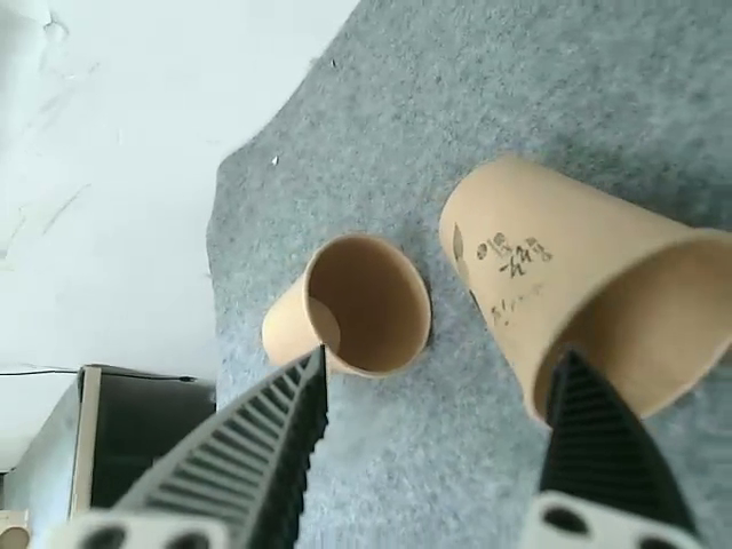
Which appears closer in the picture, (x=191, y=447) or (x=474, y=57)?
(x=191, y=447)

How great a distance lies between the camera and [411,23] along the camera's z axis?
14.82 inches

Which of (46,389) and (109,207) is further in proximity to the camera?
(46,389)

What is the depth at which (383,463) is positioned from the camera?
0.299 meters

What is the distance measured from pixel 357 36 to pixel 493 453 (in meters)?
0.353

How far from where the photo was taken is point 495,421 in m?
0.246

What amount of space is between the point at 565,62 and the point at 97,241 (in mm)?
702

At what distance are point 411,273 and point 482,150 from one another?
8.0 centimetres

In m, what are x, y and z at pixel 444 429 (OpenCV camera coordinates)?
(0.042, 0.080, 0.270)

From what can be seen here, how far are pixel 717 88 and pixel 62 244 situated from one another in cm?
79.2

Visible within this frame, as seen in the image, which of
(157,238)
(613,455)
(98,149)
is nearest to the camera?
(613,455)

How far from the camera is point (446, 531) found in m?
0.256

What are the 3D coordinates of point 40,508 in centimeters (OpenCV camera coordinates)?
(-76.1, 54.8, 121.1)

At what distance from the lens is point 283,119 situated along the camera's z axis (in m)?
0.529

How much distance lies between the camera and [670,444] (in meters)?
0.187

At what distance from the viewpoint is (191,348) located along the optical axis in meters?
1.080

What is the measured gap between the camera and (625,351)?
197mm

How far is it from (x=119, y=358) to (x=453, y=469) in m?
0.978

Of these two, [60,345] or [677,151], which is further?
[60,345]

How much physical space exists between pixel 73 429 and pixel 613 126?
1.246m

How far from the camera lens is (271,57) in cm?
54.7

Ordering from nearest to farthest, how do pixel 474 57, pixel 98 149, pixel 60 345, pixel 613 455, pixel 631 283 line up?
pixel 613 455
pixel 631 283
pixel 474 57
pixel 98 149
pixel 60 345

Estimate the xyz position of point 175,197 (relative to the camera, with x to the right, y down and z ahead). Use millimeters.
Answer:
(-258, -107, 708)
